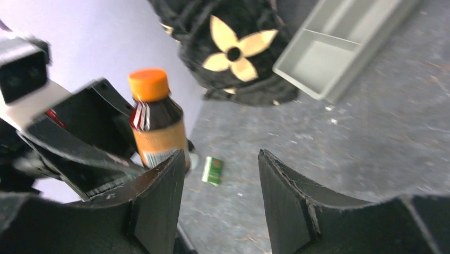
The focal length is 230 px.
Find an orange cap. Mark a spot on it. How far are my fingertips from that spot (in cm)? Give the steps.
Where the fingertips would meet: pixel (221, 153), depth ≈ 15.0 cm
Orange cap: pixel (147, 79), depth ≈ 16.6 cm
Forward = object depth − fingertip depth = 16.6 − 15.0 = 1.6 cm
Right of the fingertips ≈ -5.4 cm
Down from the fingertips ≈ -5.2 cm
Distance = √(forward² + right² + down²) = √(1.6² + (-5.4)² + (-5.2)²) = 7.7 cm
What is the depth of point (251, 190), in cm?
42.2
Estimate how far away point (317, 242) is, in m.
0.06
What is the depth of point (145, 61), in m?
0.74
